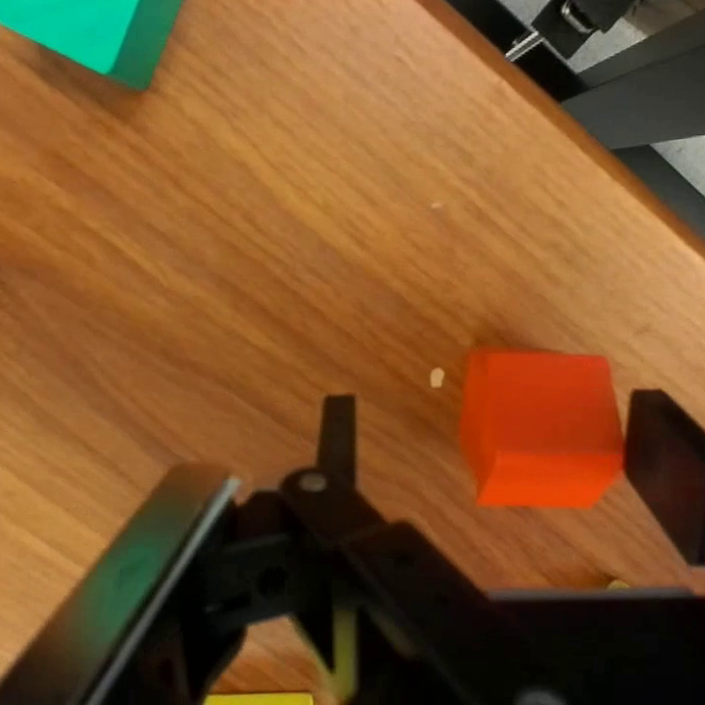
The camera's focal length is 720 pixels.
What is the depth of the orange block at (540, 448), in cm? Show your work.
Physical span ≈ 3.8 cm
Endpoints: (540, 506), (542, 352)
Apparent span = sqrt((542 - 540)^2 + (506 - 352)^2) = 154 px
Distance = focal length * physical span / apparent span = 720 * 3.8 / 154 = 17.8 cm
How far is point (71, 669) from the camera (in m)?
0.082
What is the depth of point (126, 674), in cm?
8.1
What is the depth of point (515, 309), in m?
0.203
